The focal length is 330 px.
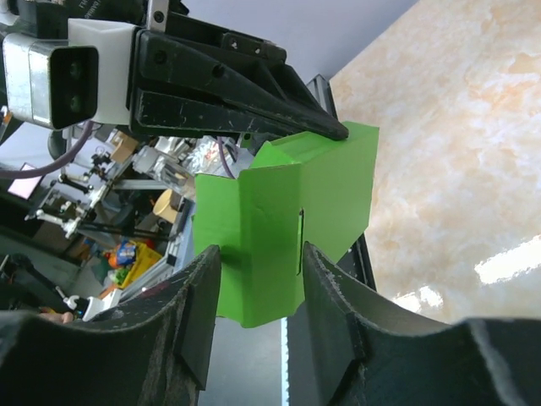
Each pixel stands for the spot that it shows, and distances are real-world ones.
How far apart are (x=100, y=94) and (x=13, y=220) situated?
179.68 inches

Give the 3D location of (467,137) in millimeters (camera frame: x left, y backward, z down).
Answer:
(-230, -383, -80)

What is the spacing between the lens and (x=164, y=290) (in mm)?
91

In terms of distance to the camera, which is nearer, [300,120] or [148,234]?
[300,120]

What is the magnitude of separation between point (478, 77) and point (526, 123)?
0.363 feet

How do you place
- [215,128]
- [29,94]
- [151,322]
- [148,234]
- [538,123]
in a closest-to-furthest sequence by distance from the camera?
[151,322], [29,94], [215,128], [538,123], [148,234]

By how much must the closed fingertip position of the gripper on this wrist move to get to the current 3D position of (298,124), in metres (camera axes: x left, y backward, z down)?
(-0.020, -0.042, -0.067)

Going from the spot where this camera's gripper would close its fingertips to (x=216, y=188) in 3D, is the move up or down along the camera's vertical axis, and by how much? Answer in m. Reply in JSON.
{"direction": "up", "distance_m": 0.028}

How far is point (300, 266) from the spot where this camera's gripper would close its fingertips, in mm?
26

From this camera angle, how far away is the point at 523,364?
3.1 cm

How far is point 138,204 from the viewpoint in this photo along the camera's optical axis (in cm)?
301.5

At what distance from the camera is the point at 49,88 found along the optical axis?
15.7 cm

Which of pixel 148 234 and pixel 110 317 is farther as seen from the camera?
pixel 148 234

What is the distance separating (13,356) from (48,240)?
5092 mm

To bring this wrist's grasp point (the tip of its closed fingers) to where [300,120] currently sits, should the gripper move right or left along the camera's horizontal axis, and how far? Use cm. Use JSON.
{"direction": "right", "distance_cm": 2.1}

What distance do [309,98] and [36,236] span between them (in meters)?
4.938

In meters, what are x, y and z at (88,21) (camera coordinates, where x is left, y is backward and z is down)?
(0.097, -0.175, -0.098)

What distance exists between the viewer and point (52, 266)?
4359 mm

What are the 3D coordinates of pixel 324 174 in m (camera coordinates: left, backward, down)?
(-0.027, -0.169, -0.016)

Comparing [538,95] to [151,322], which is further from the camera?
[538,95]

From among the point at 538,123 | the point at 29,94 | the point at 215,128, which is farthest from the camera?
the point at 538,123

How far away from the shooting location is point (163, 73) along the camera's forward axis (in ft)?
0.597

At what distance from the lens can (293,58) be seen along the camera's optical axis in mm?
755

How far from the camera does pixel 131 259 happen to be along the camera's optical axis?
302.0 centimetres

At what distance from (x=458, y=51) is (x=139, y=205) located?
295.0cm

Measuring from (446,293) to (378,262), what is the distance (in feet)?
0.294

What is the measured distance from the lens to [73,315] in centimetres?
91.7
